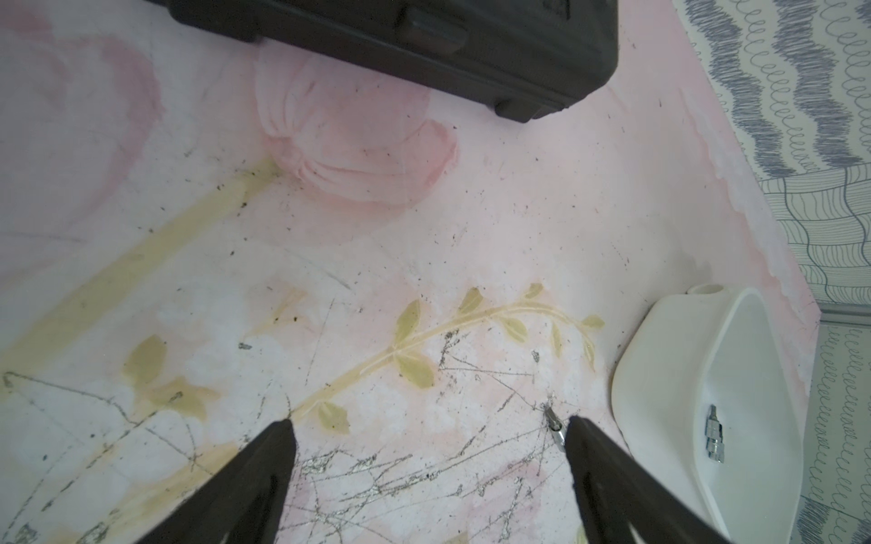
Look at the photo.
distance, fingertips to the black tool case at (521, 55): 160 millimetres
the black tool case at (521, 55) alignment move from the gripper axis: 44 millimetres right; 106 millimetres up
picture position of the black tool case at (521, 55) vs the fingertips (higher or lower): higher
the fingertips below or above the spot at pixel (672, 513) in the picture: above
